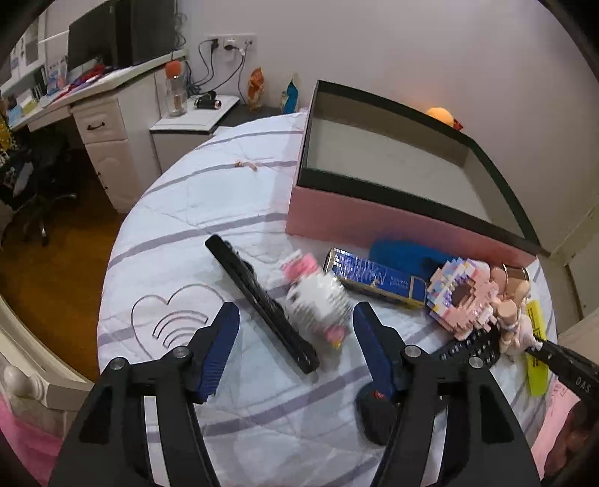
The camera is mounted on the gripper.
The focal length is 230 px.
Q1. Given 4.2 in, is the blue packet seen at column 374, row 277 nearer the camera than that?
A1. Nope.

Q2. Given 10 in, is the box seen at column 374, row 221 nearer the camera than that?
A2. Yep.

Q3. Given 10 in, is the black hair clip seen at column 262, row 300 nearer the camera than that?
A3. Yep.

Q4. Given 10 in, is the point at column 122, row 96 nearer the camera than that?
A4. Nope.

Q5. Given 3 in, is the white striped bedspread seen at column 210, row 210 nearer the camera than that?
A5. Nope.

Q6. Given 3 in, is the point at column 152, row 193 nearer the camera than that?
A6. Nope.

